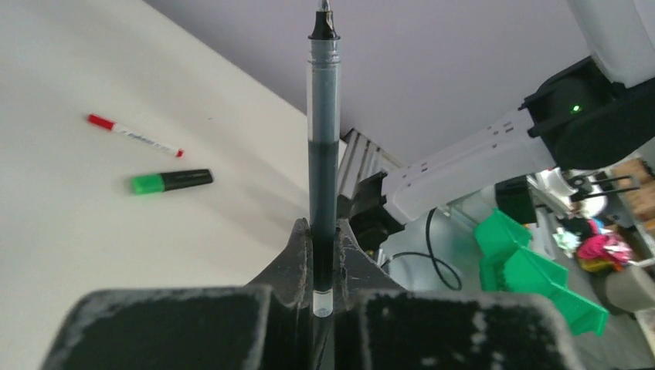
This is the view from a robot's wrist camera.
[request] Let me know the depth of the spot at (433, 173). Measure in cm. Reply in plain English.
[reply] The spot at (433, 173) sits 39.4 cm from the camera.
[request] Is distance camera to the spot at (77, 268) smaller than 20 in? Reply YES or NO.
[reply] YES
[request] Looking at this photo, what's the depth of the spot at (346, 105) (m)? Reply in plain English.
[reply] The spot at (346, 105) sits 0.737 m from the camera.
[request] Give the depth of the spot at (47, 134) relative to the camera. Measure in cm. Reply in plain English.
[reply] Seen from the camera, the spot at (47, 134) lies at a depth of 40.1 cm.
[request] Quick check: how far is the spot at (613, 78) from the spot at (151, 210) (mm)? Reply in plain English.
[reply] The spot at (613, 78) and the spot at (151, 210) are 505 mm apart.
